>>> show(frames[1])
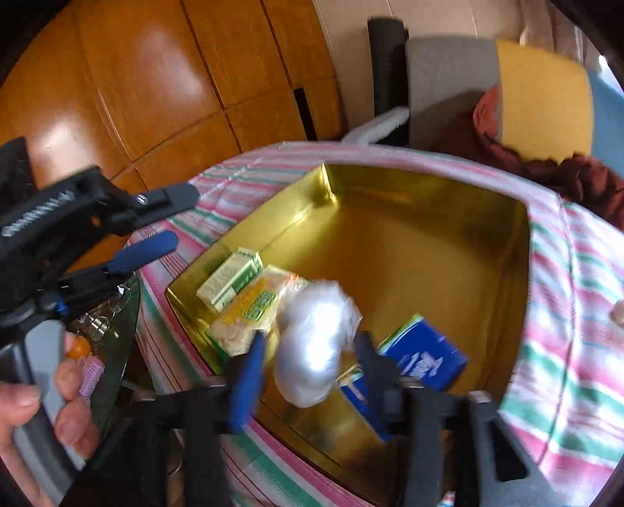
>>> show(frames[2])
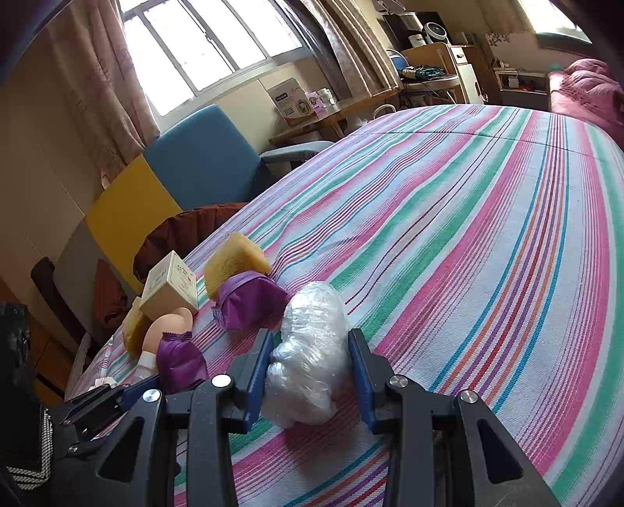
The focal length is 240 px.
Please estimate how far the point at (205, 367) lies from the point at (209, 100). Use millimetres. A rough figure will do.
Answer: It's about 1364 millimeters.
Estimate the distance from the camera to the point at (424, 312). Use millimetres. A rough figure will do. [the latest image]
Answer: It's roughly 116 millimeters from the lens.
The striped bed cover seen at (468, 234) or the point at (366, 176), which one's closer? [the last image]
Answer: The striped bed cover seen at (468, 234) is closest.
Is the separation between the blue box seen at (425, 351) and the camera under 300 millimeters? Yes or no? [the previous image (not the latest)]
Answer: Yes.
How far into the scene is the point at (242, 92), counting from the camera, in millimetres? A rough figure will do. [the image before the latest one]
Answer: Estimated at 709 millimeters.
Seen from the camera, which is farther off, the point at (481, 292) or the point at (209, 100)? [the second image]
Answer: I think the point at (209, 100).
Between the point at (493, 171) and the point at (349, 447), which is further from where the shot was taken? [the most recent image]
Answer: Looks like the point at (493, 171).
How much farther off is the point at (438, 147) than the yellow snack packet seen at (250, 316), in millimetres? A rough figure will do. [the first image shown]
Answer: Approximately 405 millimeters.
